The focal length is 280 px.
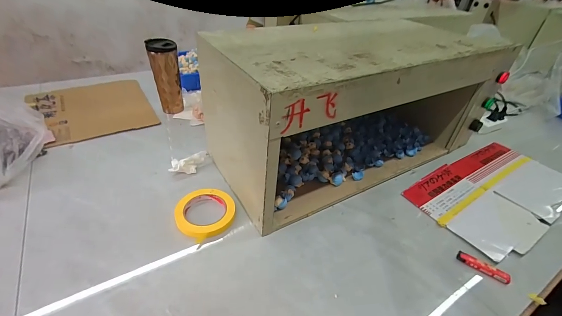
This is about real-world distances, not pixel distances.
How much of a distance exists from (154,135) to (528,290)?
2.719ft

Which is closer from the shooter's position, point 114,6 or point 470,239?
point 470,239

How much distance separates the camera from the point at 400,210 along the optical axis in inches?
22.42

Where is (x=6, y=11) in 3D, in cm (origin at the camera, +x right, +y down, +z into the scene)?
(-144.6, -76.9, 147.5)

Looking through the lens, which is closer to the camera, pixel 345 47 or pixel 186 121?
pixel 345 47

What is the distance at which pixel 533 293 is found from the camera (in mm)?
454

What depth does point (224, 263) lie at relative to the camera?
0.460 metres

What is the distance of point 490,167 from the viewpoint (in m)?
0.694

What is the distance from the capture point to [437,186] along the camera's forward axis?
2.080 ft

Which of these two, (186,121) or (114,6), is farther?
(114,6)

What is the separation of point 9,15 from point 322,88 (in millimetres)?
1986

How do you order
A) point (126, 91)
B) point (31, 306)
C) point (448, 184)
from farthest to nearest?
point (126, 91), point (448, 184), point (31, 306)

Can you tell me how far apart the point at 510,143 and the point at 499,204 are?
1.939 feet

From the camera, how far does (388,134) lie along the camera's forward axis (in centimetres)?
76.2

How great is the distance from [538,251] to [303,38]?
614 millimetres

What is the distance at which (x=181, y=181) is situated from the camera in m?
0.607

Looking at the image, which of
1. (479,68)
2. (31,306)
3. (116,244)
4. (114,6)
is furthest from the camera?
(114,6)

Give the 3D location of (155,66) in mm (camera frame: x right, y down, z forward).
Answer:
(-327, -239, 728)

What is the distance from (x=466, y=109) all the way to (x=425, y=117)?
9.6 cm

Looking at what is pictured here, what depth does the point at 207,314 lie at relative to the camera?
1.307 ft

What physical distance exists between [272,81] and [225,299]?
1.062ft

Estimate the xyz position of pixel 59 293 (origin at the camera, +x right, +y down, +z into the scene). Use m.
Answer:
(-0.315, 0.192, 0.398)

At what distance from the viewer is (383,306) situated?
1.377ft
